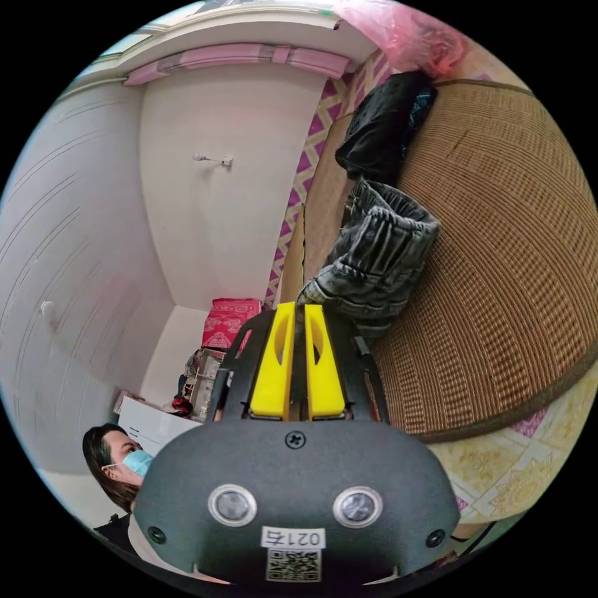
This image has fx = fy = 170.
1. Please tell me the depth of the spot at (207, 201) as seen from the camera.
Roughly 160.8 cm from the viewpoint.
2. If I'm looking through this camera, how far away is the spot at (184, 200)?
I'd estimate 155.6 cm.
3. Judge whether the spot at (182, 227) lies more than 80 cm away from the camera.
yes
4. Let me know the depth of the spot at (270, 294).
The spot at (270, 294) sits about 276.4 cm away.
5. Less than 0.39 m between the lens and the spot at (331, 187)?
no
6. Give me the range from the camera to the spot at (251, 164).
About 132.2 cm.
